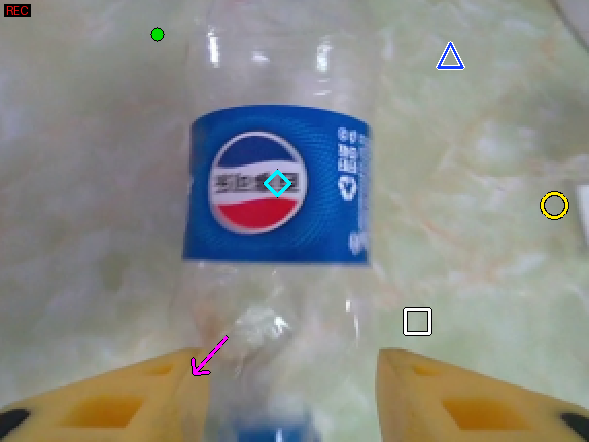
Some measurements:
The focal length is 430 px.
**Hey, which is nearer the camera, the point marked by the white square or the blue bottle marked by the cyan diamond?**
Pretty sure it's the blue bottle marked by the cyan diamond.

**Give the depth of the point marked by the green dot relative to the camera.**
17.4 cm, roughly.

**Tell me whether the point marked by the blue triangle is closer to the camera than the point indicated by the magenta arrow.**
no

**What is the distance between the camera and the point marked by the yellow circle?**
The point marked by the yellow circle sits about 21.2 cm away.

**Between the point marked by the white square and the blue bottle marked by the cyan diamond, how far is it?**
roughly 10.1 cm

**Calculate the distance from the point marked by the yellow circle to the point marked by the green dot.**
Somewhere around 20.3 cm.

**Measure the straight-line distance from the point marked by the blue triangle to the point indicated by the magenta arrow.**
Approximately 20.2 cm.

